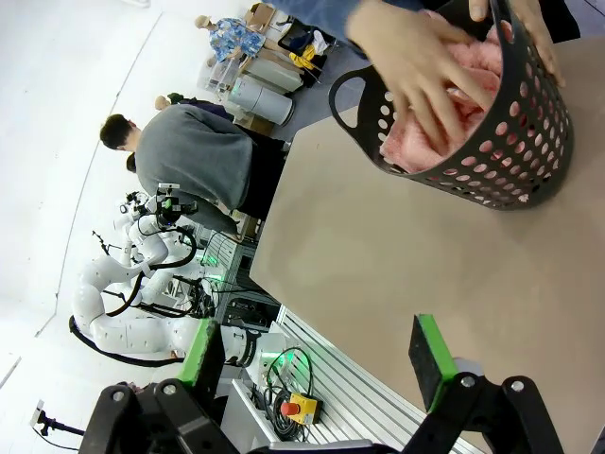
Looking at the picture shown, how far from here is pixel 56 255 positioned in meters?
3.59

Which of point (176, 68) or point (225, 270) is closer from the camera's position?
point (225, 270)

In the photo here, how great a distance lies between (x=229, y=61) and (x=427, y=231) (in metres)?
4.18

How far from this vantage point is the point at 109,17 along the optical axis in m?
3.40

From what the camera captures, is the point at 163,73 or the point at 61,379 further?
the point at 163,73

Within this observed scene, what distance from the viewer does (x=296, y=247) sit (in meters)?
0.99

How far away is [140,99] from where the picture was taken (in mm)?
3840

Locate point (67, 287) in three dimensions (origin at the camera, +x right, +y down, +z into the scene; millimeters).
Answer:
(-3064, 701, 3677)

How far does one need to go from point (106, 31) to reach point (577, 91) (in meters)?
4.95

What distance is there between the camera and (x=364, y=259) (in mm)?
687

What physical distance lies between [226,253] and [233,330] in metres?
1.25

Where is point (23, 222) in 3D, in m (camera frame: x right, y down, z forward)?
(-3.581, -0.131, 3.330)

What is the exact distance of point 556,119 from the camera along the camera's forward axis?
28.4 cm

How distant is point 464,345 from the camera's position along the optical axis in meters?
0.42

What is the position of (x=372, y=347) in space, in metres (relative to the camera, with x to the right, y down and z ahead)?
(0.124, 0.205, 0.581)

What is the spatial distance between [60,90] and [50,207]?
1.51 meters

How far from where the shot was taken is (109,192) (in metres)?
3.84

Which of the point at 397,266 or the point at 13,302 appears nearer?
the point at 397,266

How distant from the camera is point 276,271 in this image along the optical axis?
1.06 meters

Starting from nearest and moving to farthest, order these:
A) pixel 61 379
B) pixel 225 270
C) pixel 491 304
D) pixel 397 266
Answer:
pixel 491 304, pixel 397 266, pixel 225 270, pixel 61 379

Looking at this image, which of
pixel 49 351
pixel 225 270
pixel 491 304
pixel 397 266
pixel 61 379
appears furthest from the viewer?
pixel 49 351

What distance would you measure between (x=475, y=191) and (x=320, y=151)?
2.389ft

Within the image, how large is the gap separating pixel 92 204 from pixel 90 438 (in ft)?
14.84
